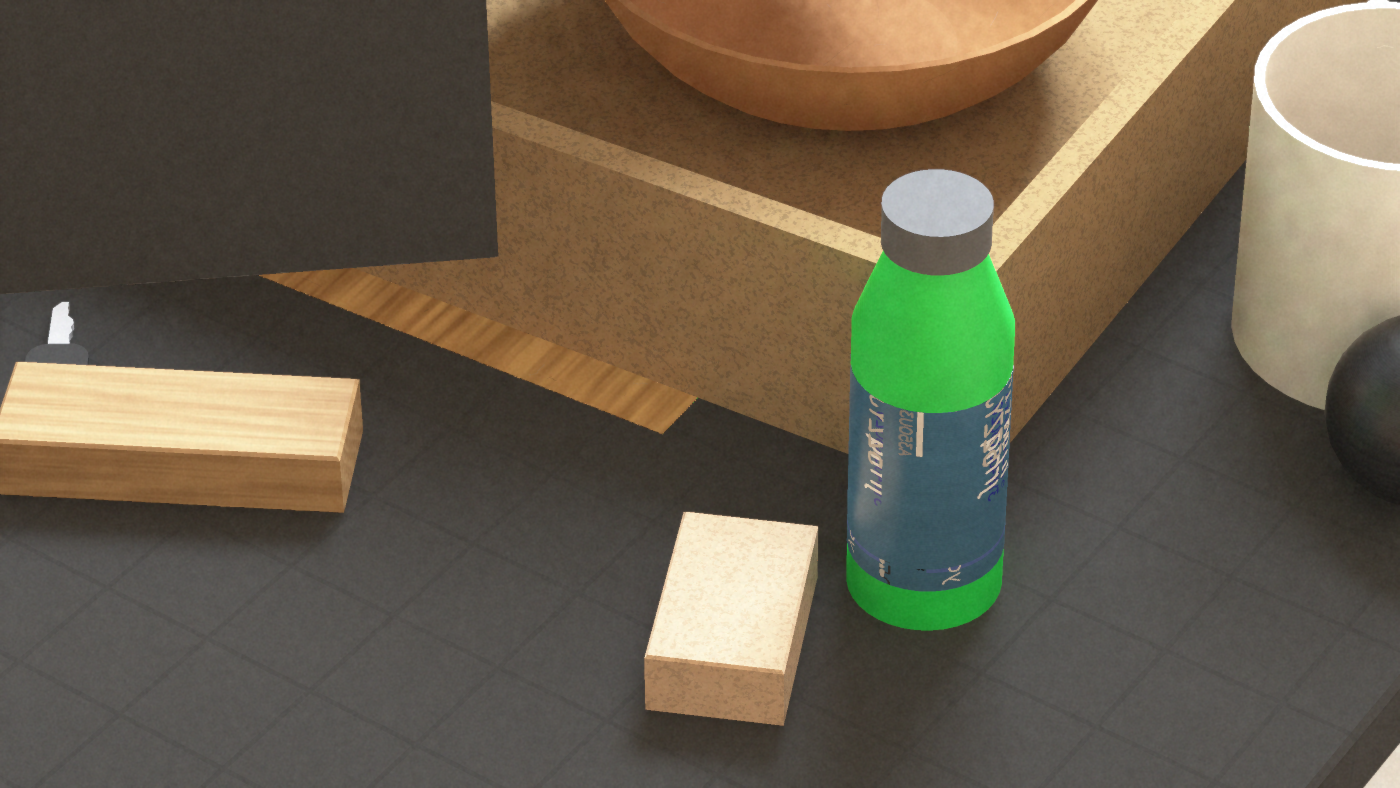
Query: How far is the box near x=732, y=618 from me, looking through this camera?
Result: roughly 117 centimetres
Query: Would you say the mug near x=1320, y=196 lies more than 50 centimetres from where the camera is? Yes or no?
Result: yes
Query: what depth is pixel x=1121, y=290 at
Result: roughly 130 centimetres
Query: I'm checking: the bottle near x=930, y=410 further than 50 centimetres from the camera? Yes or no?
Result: yes
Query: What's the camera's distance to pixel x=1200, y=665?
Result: roughly 118 centimetres
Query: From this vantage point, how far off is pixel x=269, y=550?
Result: roughly 122 centimetres
